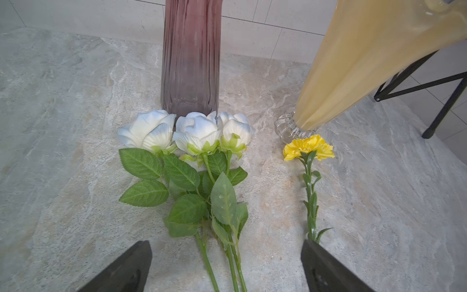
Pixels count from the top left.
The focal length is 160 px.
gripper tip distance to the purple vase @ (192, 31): 8 inches
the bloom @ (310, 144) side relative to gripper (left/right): right
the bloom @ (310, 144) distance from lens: 10 inches
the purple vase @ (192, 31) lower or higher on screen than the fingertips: higher
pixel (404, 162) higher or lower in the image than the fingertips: higher
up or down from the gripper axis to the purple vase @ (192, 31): up
